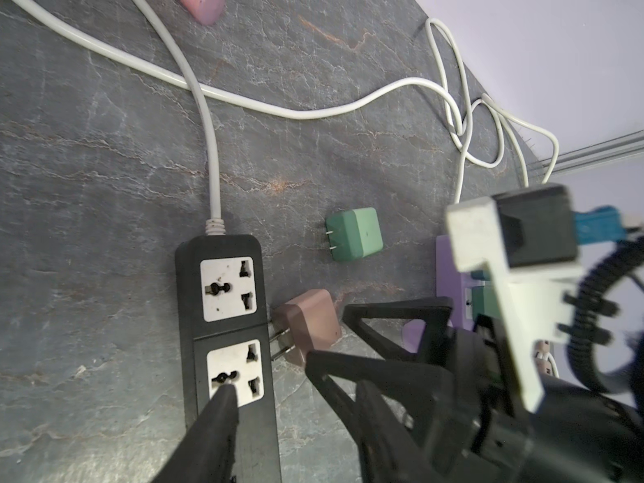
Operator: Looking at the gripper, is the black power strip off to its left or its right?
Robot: left
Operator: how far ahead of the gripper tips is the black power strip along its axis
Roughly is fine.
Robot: approx. 0.08 m
